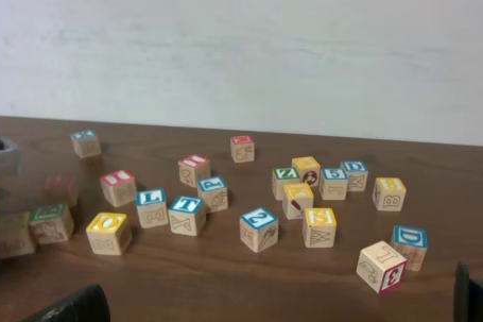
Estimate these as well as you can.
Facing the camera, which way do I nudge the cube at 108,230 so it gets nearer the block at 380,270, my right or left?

left

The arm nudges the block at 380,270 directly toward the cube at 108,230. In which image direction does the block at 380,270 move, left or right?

left

